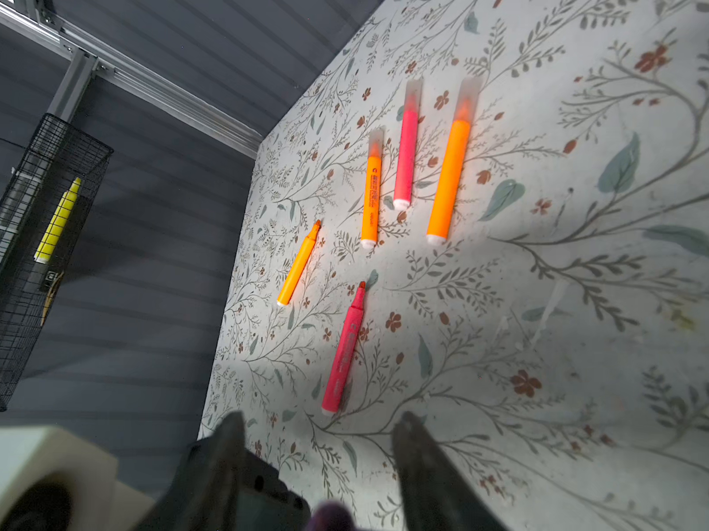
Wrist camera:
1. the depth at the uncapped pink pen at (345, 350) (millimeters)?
~285 mm
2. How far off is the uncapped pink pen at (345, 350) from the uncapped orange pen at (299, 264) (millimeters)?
~149 mm
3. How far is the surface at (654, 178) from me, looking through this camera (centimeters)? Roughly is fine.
~17 cm
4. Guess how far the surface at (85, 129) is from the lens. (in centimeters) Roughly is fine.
~52 cm
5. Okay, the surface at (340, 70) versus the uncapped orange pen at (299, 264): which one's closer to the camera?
the uncapped orange pen at (299, 264)
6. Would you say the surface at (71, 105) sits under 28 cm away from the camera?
nope
